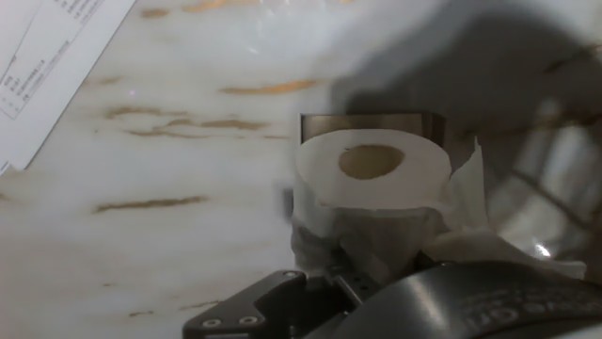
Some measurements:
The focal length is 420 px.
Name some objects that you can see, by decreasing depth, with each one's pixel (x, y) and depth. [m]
1. clear plastic object: [545, 210], 0.332 m
2. brown box: [430, 125], 0.312 m
3. white printed paper: [64, 40], 0.294 m
4. clear plastic object: [282, 29], 0.292 m

